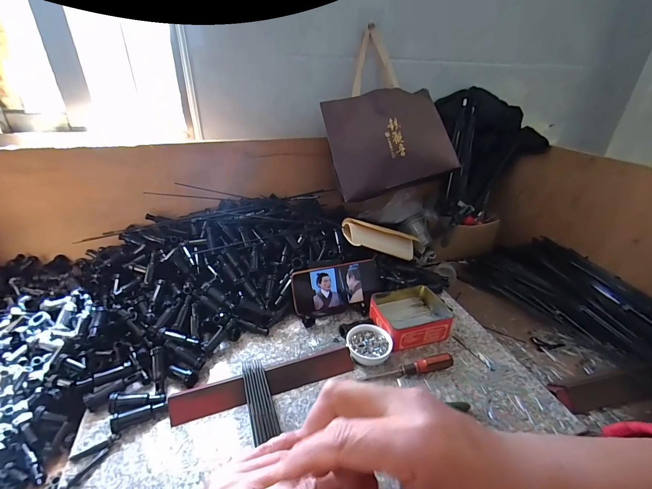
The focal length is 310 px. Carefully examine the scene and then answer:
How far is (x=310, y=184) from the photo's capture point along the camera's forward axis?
0.768 metres

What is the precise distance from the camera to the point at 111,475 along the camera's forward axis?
35.9 cm

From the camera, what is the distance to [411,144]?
0.697 m

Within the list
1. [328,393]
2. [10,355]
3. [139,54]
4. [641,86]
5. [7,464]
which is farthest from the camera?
[641,86]

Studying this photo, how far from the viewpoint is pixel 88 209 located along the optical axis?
2.183 ft

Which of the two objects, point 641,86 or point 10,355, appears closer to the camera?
point 10,355

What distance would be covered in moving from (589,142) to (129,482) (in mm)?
1481

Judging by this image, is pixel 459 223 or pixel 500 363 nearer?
pixel 500 363

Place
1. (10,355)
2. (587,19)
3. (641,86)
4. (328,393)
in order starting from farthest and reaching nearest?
(641,86), (587,19), (10,355), (328,393)

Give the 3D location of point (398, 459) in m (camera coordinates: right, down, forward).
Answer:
(0.032, 0.094, 0.138)

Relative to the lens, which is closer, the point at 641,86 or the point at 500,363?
the point at 500,363

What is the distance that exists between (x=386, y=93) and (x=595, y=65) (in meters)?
0.849

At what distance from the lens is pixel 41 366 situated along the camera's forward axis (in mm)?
439

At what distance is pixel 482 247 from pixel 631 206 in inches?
11.63

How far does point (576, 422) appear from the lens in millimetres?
432

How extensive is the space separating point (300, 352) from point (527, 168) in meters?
0.717

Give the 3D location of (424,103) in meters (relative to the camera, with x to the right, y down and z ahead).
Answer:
(0.233, -0.333, 0.741)

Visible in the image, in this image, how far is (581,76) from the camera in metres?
1.079

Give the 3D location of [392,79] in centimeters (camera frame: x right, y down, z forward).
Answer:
(15.5, -38.6, 73.6)

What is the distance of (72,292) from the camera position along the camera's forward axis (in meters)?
0.526

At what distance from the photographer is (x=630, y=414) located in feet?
1.550

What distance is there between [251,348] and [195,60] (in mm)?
605

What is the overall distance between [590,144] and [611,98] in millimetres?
150
